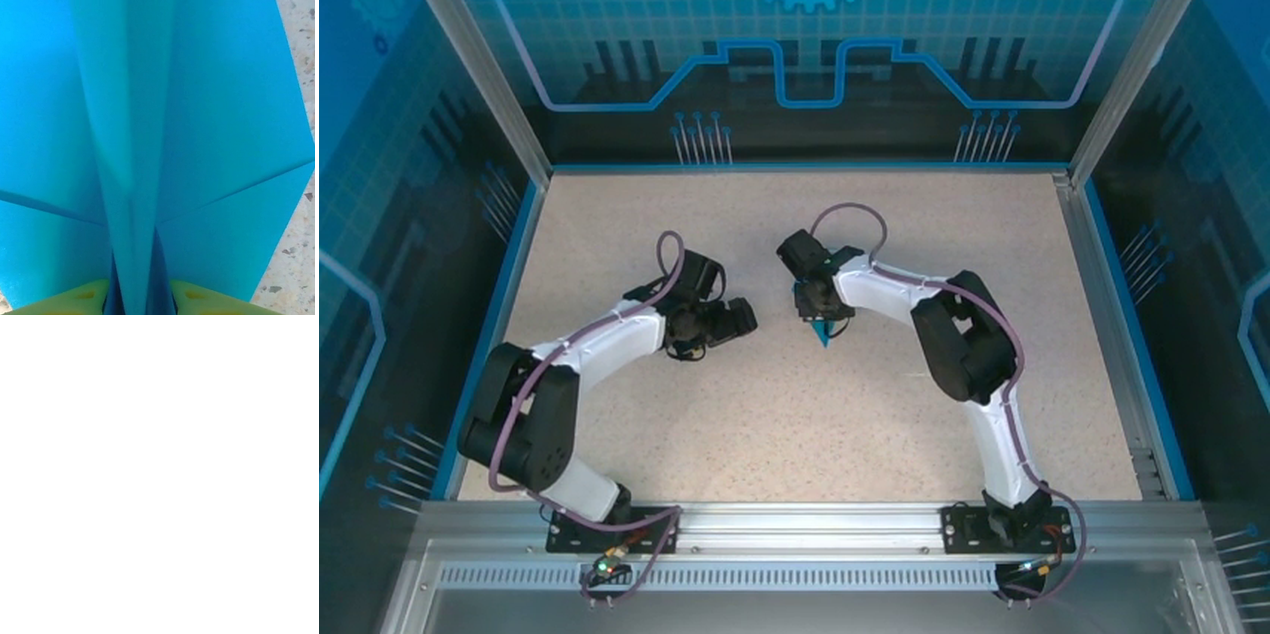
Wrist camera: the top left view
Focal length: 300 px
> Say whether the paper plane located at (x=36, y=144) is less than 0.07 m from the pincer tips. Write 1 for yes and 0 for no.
1
